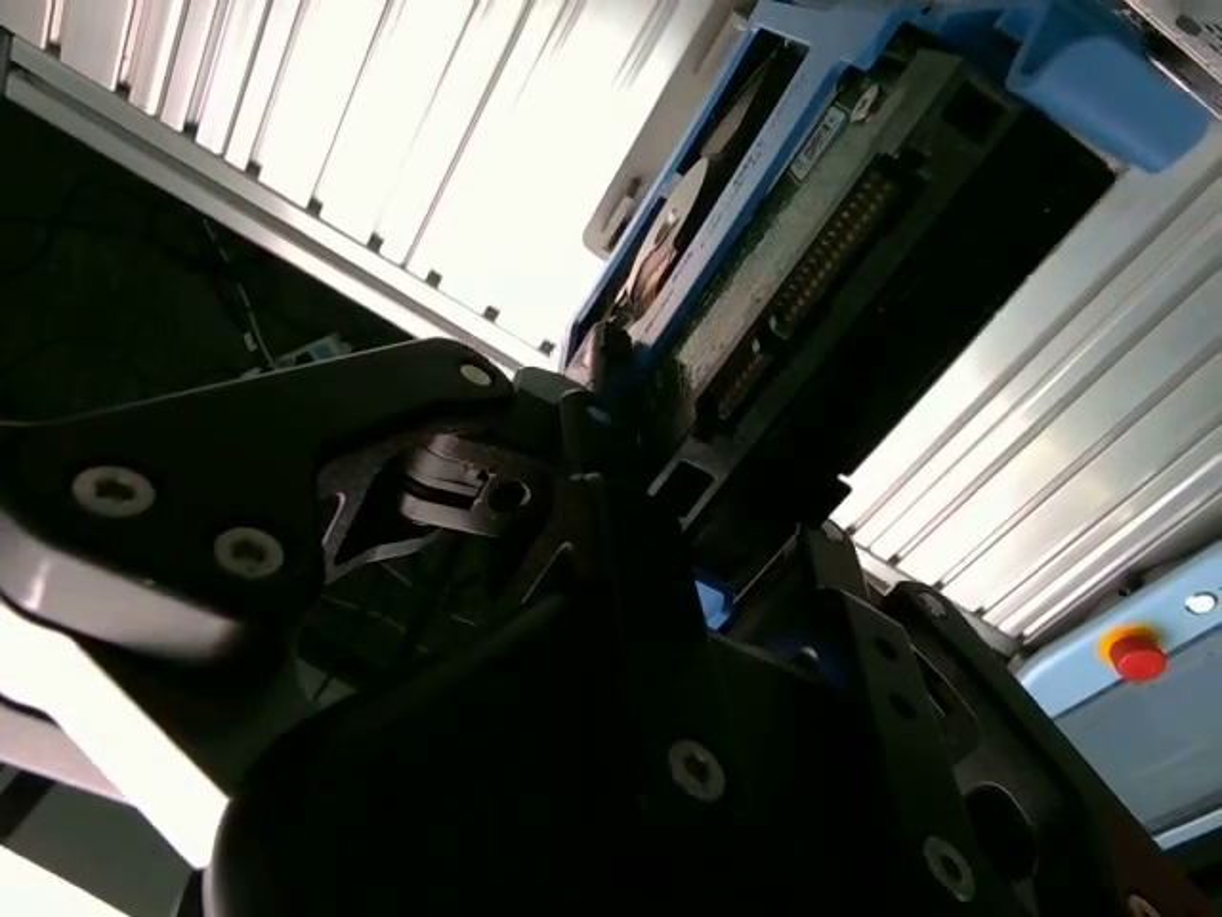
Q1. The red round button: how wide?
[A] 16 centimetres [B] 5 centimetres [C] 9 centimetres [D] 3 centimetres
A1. D

